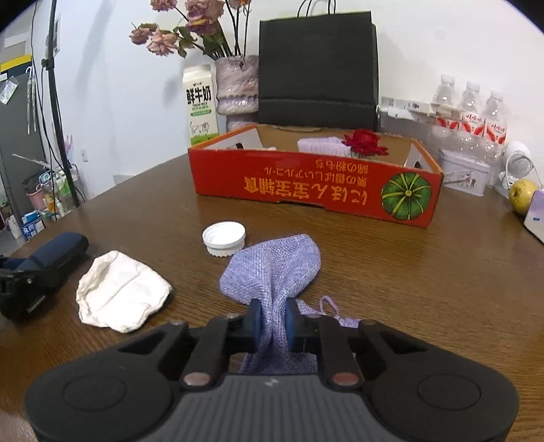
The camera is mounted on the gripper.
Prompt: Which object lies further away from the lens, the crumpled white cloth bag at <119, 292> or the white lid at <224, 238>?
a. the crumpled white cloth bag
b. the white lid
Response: b. the white lid

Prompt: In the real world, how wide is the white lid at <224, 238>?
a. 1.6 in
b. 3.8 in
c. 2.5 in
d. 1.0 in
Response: a. 1.6 in

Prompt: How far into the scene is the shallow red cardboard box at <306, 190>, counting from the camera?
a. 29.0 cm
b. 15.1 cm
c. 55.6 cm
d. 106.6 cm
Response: a. 29.0 cm

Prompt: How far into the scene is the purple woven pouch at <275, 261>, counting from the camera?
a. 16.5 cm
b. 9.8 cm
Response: a. 16.5 cm

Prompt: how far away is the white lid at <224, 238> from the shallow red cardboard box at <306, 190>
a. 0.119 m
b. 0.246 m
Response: a. 0.119 m

